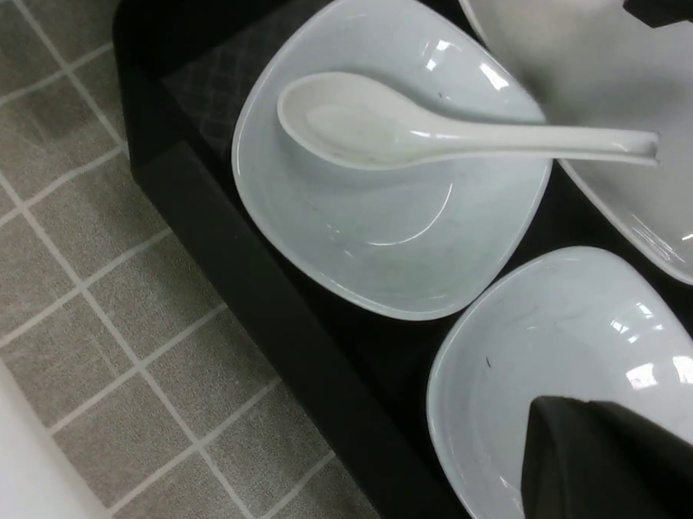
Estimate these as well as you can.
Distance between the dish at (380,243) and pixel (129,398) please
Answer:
12.2 cm
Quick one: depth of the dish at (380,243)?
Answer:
30.0 cm
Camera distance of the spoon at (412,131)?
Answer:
30.4 cm
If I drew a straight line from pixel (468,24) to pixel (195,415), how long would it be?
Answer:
21.3 cm
